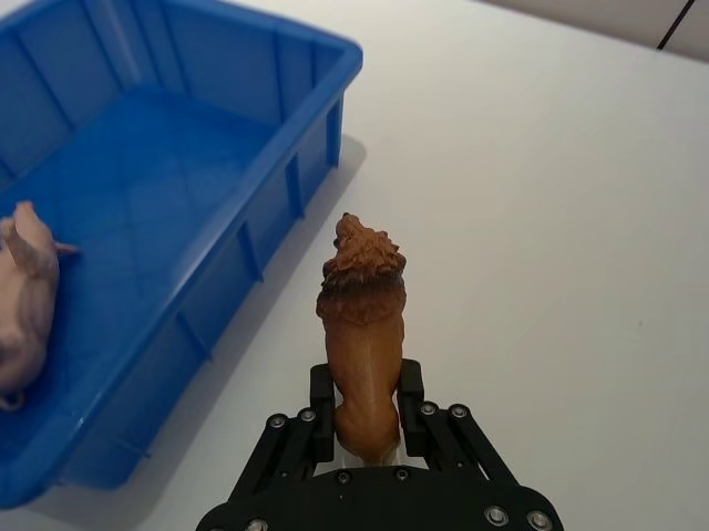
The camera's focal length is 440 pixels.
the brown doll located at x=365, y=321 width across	2.9 centimeters
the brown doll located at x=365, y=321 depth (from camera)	15.6 centimeters
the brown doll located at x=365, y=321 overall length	8.3 centimeters
